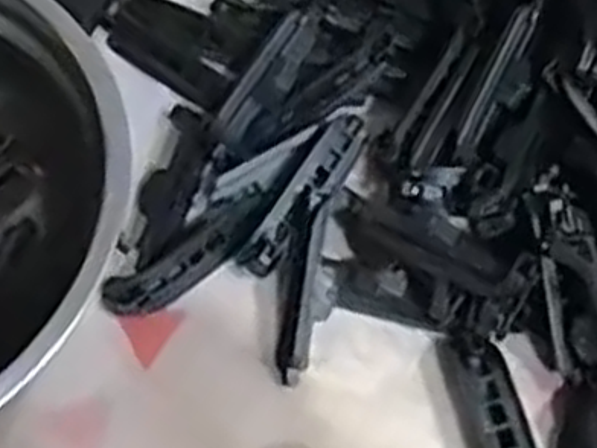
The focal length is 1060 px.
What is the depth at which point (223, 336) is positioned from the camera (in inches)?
15.97

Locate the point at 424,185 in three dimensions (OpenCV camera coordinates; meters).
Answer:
(0.049, -0.015, 0.409)

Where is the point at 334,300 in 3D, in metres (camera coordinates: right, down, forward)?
(0.014, 0.029, 0.402)

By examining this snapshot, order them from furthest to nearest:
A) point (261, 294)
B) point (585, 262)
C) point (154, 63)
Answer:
point (154, 63) → point (261, 294) → point (585, 262)

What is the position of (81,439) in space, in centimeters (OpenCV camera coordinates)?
(-7.6, 7.6, 38.2)

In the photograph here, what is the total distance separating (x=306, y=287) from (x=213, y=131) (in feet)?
0.28

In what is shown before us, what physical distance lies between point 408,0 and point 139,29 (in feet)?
0.39

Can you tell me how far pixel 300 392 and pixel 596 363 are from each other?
0.11 m

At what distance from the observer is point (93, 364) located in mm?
395

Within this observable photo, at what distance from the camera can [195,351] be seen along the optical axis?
403mm

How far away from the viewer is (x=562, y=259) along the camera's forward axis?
373 millimetres

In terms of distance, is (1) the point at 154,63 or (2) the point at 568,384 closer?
(2) the point at 568,384

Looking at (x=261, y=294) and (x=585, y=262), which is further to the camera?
(x=261, y=294)

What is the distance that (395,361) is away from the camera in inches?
15.95

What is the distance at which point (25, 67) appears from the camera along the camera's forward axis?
17.07 inches

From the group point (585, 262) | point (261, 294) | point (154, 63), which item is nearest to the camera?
point (585, 262)

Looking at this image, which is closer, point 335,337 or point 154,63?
point 335,337

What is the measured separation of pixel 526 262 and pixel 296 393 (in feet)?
0.32

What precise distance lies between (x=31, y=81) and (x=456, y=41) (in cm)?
17.3

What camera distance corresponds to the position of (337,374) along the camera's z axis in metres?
0.40

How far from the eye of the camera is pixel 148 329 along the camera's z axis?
0.40 m

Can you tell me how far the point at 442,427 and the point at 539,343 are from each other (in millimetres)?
50

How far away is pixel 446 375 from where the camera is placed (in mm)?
402
